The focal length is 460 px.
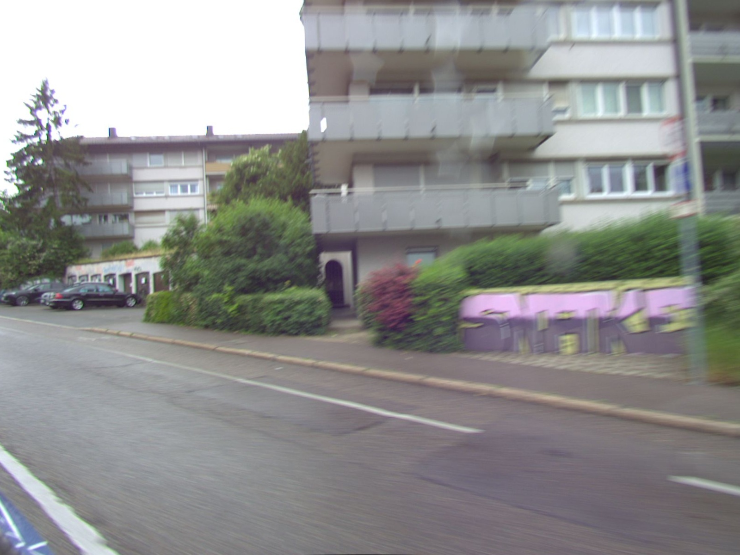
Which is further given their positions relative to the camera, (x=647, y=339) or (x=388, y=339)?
(x=388, y=339)

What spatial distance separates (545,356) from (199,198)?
42261mm

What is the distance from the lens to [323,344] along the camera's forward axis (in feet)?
35.2

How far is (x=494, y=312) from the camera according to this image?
30.2 ft

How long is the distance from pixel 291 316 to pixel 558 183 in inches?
421

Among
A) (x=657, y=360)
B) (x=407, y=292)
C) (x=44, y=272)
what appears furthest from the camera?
(x=44, y=272)

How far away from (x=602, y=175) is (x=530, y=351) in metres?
14.9

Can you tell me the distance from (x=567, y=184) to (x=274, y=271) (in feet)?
35.5

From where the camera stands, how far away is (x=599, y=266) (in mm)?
8741

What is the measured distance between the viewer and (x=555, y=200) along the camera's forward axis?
14.8m

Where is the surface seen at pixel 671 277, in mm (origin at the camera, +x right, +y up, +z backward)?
(5224, 6, -8041)

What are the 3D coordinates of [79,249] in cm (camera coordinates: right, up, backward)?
(-2464, 228, -3894)

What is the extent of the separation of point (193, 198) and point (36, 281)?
1470 centimetres

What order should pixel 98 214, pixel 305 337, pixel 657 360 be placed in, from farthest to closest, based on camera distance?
pixel 98 214 > pixel 305 337 > pixel 657 360

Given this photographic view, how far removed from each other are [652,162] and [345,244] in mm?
11469

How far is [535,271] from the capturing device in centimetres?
939

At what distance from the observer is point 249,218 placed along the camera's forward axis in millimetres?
13293

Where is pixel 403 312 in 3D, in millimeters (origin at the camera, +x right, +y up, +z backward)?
(667, -702, -9390)

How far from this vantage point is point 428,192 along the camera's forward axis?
15911mm

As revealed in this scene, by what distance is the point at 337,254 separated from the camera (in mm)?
19296

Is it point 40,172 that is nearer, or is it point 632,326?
point 632,326

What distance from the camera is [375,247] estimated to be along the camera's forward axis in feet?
51.1

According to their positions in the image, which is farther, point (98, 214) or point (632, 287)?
point (98, 214)
